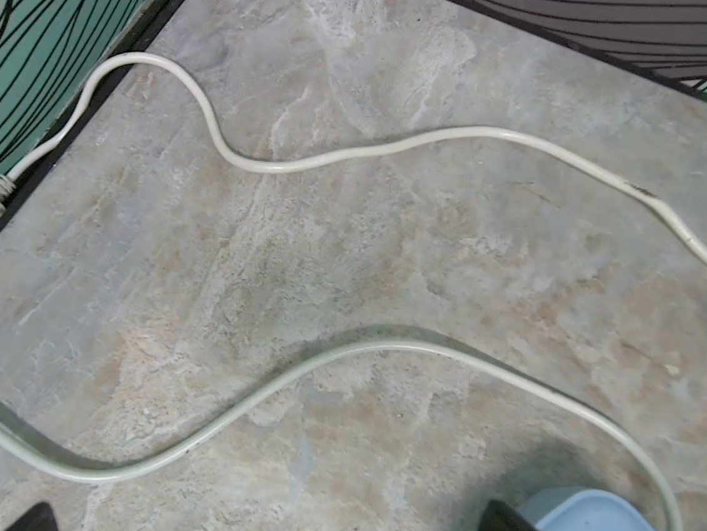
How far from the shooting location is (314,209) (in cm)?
28.0

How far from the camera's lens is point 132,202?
0.841ft

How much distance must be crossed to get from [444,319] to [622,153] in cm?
18.9

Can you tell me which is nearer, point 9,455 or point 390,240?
point 9,455

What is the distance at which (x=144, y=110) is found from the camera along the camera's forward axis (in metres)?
0.287

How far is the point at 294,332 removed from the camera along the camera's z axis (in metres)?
0.245

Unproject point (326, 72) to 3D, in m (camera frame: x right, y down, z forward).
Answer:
(-0.024, -0.139, 0.332)

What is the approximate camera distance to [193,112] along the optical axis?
0.294 metres

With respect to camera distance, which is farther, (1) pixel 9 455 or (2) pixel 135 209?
(2) pixel 135 209

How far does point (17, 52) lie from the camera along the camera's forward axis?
24.3 centimetres

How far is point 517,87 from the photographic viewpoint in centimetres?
35.9

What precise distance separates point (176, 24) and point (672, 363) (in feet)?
1.321

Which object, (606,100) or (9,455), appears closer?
(9,455)

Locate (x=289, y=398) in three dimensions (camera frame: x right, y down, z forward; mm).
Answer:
(-36, 68, 223)

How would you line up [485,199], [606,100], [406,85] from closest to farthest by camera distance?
[485,199], [406,85], [606,100]

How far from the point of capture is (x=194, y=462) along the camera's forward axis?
0.654 ft

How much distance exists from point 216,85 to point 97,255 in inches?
5.94

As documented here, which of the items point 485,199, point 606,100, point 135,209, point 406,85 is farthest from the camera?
point 606,100

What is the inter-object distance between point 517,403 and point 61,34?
14.79 inches

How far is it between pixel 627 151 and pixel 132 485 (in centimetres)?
38.5

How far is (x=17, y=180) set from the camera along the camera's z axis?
0.254 meters

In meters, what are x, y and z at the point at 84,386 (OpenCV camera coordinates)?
(-0.151, 0.064, 0.208)

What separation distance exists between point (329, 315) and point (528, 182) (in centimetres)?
16.9
